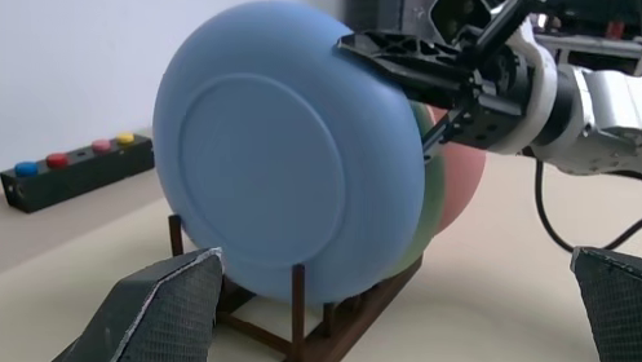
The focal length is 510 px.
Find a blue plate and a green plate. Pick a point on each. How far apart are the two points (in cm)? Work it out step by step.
Blue plate: at (289, 153), depth ≈ 25.0 cm
Green plate: at (419, 107), depth ≈ 27.1 cm
Gap across the image ≈ 7.1 cm
Depth gap = 27.1 − 25.0 = 2.1 cm
Total distance = √(gap across the image² + depth gap²) = √(7.1² + 2.1²) = 7.4 cm
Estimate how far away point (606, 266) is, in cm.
9.0
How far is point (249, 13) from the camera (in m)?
0.247
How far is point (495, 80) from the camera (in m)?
0.263
